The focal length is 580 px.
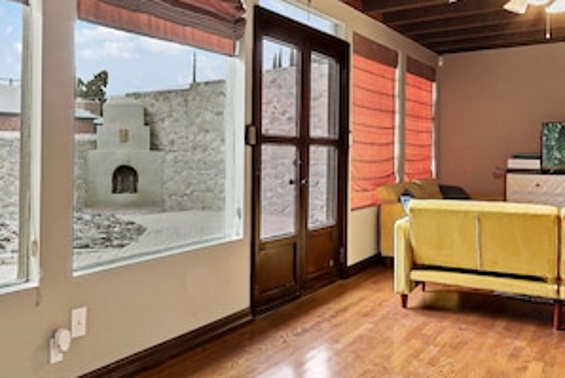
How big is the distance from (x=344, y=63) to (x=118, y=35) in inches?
106

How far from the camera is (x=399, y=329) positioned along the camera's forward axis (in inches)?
158

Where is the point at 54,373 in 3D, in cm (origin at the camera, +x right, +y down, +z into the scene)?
(-100, 81, 246)

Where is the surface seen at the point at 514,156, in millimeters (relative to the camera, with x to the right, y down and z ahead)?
(2760, -426, 7610)

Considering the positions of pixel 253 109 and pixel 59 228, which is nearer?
pixel 59 228

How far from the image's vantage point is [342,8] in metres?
5.12

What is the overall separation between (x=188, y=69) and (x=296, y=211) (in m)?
1.52

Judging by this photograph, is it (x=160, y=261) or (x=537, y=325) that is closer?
(x=160, y=261)

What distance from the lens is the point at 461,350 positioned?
145 inches

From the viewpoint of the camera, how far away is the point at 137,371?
9.61 feet

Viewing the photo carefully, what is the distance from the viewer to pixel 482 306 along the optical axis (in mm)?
4710

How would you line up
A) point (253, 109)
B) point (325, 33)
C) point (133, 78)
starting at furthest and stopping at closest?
point (325, 33), point (253, 109), point (133, 78)

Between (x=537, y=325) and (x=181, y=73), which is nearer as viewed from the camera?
(x=181, y=73)

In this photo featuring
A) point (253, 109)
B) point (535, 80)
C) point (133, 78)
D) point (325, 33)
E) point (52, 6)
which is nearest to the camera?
point (52, 6)

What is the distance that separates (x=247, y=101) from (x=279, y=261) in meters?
1.25

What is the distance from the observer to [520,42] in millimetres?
7436

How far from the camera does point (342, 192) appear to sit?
5280 mm

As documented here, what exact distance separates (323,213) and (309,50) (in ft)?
4.54

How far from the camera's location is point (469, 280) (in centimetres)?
437

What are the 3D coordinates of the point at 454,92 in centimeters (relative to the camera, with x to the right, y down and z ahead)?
(219, -130, 798)

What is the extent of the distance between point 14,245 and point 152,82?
4.32 feet

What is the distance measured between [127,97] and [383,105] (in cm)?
354

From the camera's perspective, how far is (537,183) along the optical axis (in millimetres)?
7418
